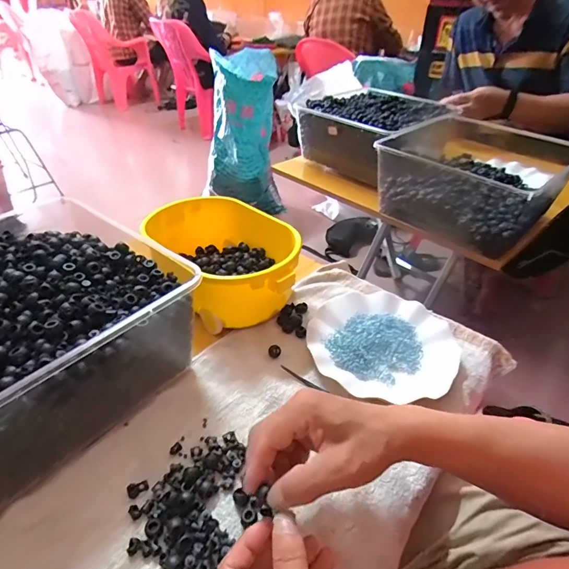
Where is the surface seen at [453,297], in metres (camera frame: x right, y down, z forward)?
(0.616, 0.046, 1.479)

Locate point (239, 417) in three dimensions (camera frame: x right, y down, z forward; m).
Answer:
(-0.049, 0.146, 0.445)

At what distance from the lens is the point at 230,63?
1.614 metres

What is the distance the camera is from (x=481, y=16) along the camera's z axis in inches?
49.73

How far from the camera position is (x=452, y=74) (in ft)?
4.880

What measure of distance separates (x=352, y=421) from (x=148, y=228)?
0.429 meters

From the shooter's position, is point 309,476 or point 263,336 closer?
point 309,476

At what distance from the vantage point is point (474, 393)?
486mm

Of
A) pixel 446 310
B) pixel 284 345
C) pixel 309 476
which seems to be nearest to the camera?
pixel 309 476

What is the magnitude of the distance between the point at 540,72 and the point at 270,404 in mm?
1358

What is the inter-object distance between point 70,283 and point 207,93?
8.164 feet

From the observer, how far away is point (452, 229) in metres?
0.769

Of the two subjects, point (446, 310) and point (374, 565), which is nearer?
point (374, 565)

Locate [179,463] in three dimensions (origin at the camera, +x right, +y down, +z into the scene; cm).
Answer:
(-10.3, 17.6, 40.0)

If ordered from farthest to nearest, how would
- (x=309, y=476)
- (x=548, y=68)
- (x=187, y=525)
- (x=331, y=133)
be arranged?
(x=548, y=68)
(x=331, y=133)
(x=187, y=525)
(x=309, y=476)

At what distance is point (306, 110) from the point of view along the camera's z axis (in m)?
0.951

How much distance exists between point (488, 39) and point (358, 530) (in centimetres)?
155.9

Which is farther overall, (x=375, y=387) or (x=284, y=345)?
(x=284, y=345)

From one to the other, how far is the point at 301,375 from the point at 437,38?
180.3cm

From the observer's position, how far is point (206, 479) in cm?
38.7

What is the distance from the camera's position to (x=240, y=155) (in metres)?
1.655

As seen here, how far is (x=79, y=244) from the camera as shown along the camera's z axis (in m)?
0.474

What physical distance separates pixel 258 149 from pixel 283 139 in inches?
40.45
